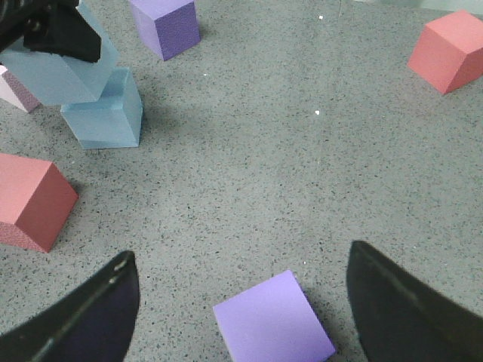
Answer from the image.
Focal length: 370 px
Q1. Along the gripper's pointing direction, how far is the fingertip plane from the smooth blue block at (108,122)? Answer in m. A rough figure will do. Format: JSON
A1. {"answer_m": 0.27}

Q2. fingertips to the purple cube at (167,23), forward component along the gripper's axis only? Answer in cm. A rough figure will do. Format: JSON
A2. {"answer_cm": 39}

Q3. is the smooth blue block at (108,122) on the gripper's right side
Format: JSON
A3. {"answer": false}

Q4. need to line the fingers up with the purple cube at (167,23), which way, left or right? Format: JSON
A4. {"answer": "left"}

